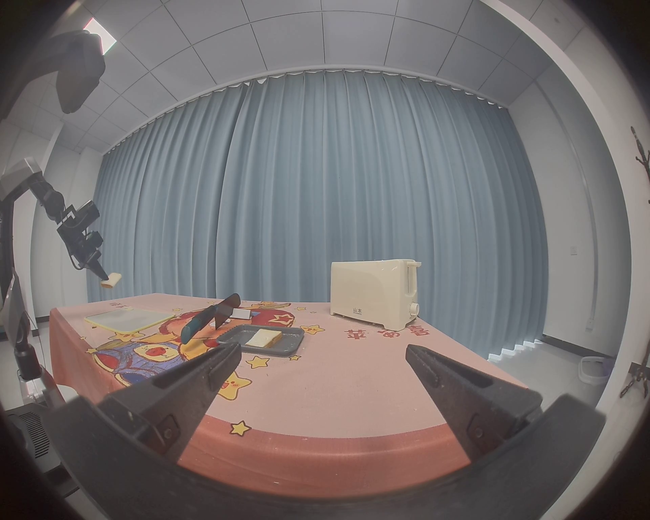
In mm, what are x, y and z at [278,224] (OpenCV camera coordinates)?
(-333, -249, 1216)

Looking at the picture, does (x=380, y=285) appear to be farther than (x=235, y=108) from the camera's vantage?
No

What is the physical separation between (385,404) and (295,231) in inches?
44.57

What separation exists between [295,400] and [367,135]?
158.7cm

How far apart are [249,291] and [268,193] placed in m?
0.726

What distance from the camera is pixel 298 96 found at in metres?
1.266

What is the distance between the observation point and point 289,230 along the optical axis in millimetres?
1210

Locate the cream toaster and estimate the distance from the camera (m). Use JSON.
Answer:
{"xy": [374, 292], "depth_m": 0.405}

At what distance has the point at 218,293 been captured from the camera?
46.61 inches

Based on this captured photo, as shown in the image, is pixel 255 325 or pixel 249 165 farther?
pixel 249 165

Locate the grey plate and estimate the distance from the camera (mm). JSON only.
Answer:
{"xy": [287, 344], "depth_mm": 306}

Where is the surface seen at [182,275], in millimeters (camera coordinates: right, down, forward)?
(-1218, 131, 1259)

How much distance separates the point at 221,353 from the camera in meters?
0.081

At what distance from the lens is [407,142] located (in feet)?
3.896

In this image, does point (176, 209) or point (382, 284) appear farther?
point (176, 209)

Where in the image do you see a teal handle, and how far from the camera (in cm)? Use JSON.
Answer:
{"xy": [209, 317], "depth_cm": 31.2}

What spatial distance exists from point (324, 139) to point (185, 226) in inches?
53.27

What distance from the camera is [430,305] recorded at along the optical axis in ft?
3.765

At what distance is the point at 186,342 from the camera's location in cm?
23.7

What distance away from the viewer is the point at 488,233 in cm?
111.5
